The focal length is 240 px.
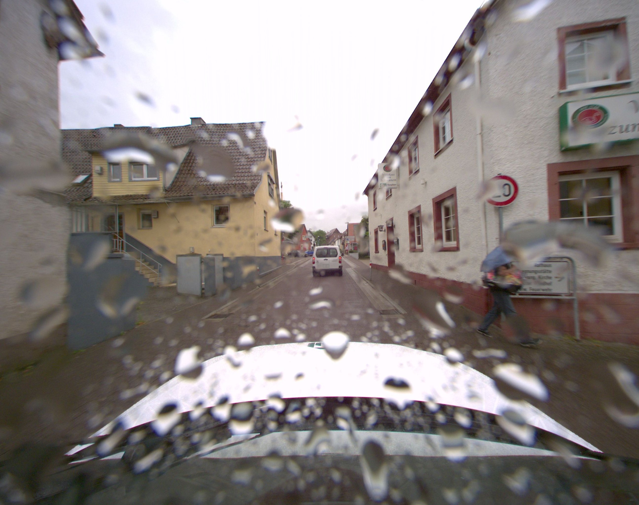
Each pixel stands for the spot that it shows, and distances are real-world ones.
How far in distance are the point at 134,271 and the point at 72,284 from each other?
4.56 ft

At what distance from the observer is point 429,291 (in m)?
7.77

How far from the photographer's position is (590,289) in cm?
432

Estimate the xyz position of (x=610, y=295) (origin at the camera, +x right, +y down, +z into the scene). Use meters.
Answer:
(5.08, 0.78, 4.25)

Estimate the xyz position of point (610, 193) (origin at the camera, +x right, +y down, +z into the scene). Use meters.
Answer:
(5.34, -1.06, 4.46)

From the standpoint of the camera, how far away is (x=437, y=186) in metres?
6.91

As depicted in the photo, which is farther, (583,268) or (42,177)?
(583,268)

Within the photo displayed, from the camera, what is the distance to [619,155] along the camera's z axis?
4.26 m

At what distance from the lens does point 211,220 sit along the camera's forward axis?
41.2 ft

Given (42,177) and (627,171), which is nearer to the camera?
(42,177)

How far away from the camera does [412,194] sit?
29.7ft

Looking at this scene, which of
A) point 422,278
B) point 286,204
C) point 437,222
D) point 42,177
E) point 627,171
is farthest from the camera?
point 286,204

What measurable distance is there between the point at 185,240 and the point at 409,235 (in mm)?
11220

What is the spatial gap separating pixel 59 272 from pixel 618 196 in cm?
945

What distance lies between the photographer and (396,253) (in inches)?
448

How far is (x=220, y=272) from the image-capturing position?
32.1ft

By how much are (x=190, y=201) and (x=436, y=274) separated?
12.2 m

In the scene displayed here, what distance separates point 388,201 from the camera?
41.4 ft

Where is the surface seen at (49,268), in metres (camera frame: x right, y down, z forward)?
(-4.00, 0.25, 3.49)

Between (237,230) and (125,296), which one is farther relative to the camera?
(237,230)

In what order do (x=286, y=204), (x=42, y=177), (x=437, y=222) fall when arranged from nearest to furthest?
(x=42, y=177) < (x=437, y=222) < (x=286, y=204)

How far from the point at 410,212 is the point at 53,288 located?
9.47 meters

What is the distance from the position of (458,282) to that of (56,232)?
7855 mm
